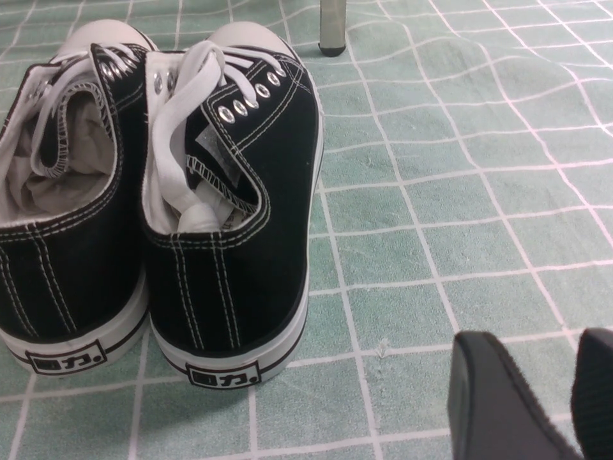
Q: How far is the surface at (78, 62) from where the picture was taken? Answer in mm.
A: From the viewpoint of this photo, the surface at (78, 62) is 239 millimetres away.
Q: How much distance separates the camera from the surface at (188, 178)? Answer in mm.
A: In camera coordinates, the surface at (188, 178) has a depth of 224 millimetres.
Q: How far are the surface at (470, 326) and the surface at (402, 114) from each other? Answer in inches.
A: In the real scene, the surface at (470, 326) and the surface at (402, 114) are separated by 7.3 inches, point to point.
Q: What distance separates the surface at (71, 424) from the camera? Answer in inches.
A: The camera sees the surface at (71, 424) at a depth of 9.4 inches.
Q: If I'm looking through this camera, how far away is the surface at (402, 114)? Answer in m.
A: From the lens, the surface at (402, 114) is about 0.401 metres away.
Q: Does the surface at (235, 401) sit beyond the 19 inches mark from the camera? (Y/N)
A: N
